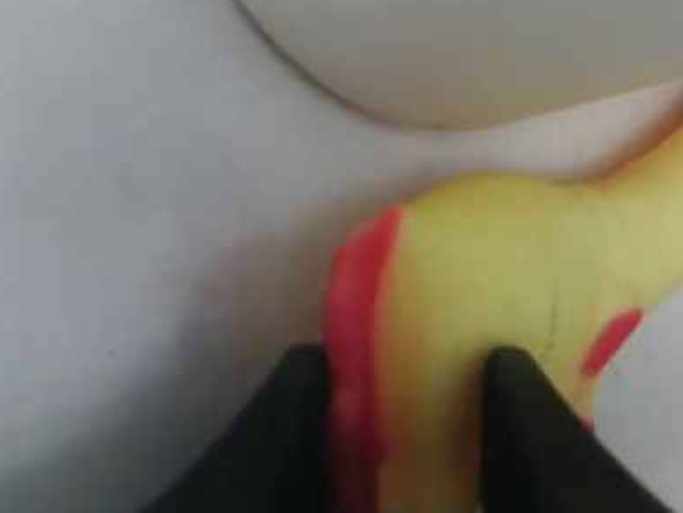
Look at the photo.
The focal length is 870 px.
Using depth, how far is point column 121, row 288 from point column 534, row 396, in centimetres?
Roughly 5.7cm in a straight line.
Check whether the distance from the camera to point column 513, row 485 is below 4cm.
Nope.
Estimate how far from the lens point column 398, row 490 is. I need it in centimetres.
11.5cm.
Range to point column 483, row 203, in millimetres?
Estimated at 124mm.
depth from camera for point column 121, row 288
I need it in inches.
4.8in, roughly.
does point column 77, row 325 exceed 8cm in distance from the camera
Yep.
